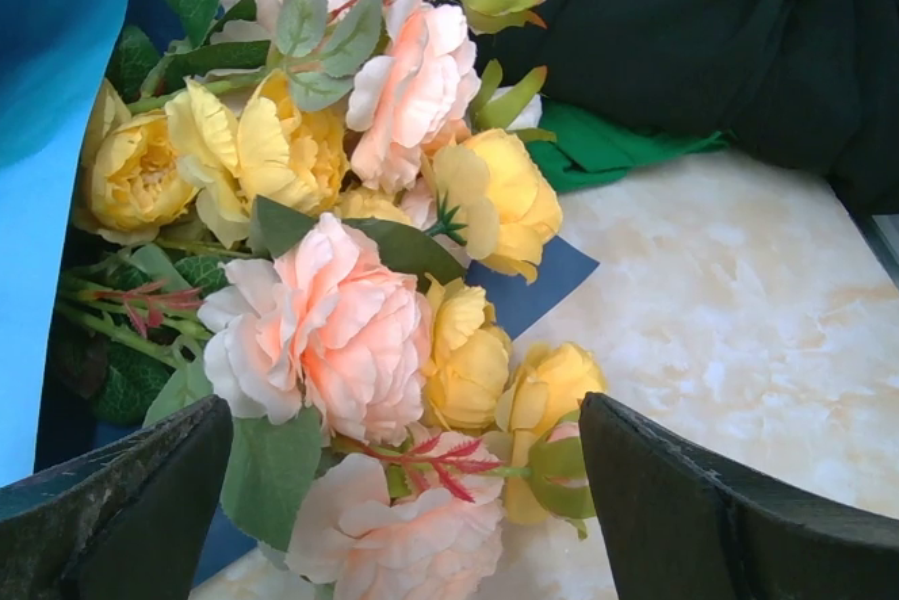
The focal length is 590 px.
**Question:** Along the gripper's forward direction, how far do the fingertips have left to the flowers seen at (320, 323)? Give it in millimetres.
**Answer:** The flowers seen at (320, 323) is 19 mm ahead.

**Question:** How far should you strafe to line up with the flowers seen at (320, 323)? Give it in millimetres.
**Answer:** Looks like 22 mm left.

